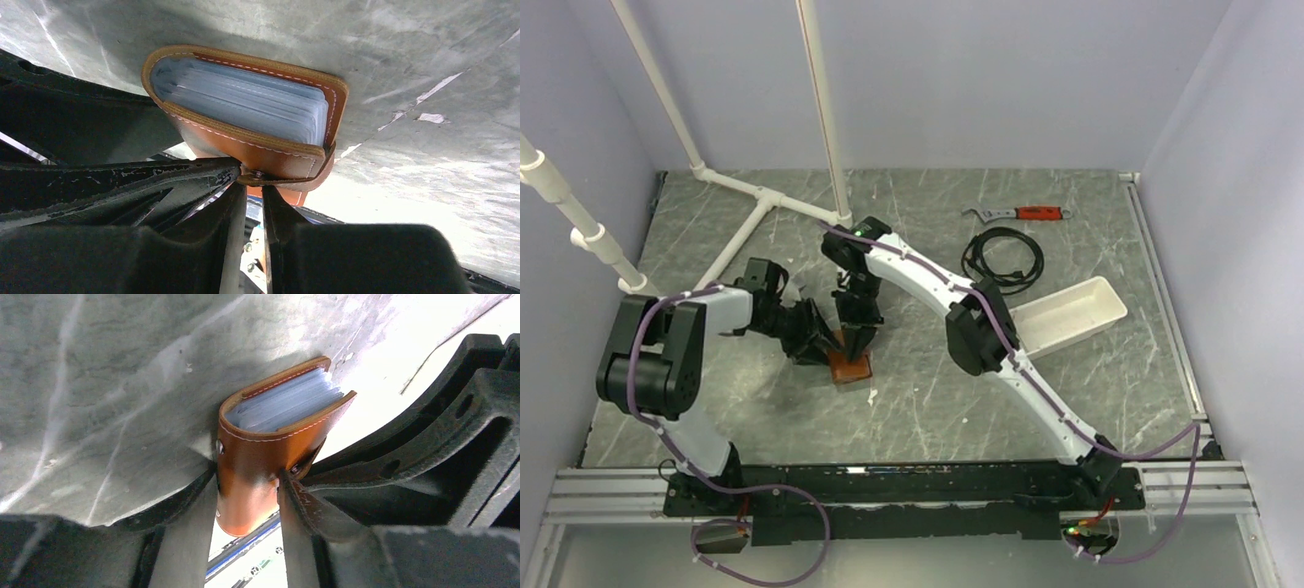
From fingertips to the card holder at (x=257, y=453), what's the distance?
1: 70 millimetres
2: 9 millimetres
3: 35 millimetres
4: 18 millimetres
3
